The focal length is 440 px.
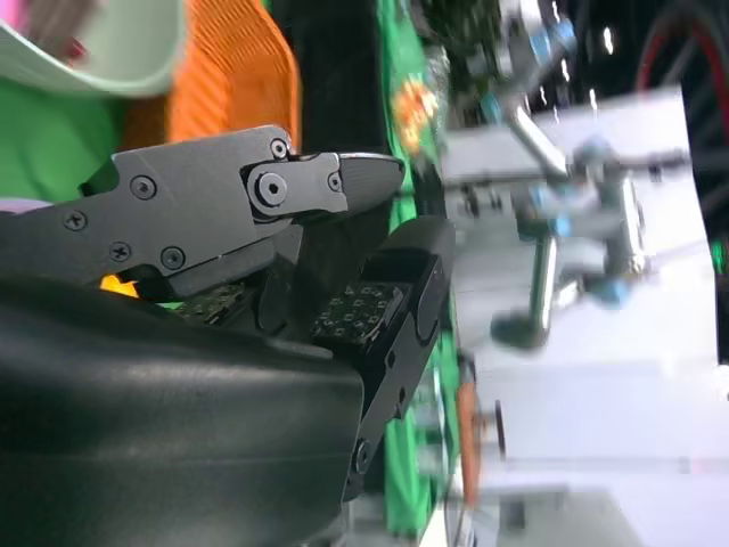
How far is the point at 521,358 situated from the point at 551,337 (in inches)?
5.68

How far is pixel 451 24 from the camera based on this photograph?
12.629ft

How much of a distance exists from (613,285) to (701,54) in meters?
3.06

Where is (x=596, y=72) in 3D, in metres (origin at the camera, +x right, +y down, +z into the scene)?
(2.503, -2.216, 4.841)

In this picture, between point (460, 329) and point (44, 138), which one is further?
point (460, 329)

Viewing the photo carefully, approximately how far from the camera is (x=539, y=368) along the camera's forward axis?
5.695 ft

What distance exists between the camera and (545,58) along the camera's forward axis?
1134 millimetres

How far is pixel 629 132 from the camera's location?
1.77 metres

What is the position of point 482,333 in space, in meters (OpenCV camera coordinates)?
(0.464, 0.251, 1.828)

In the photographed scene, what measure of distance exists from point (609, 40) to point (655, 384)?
459.8 centimetres

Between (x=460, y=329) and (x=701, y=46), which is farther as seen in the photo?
(x=701, y=46)

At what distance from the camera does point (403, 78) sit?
1031mm

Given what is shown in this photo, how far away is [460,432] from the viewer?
95.8cm

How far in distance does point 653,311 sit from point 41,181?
1870 mm

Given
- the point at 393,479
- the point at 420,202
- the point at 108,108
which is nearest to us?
the point at 108,108

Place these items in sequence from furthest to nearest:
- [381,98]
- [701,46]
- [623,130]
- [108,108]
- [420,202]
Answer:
1. [701,46]
2. [623,130]
3. [420,202]
4. [381,98]
5. [108,108]

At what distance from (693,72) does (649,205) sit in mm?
2670

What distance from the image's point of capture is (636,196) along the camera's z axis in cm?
163.3

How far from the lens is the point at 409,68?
3.407 ft

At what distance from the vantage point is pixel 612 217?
1.56 metres

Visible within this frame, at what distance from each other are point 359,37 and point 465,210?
710 mm

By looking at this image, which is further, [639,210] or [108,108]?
[639,210]

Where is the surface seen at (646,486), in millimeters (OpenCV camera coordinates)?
(970, 750, 1534)
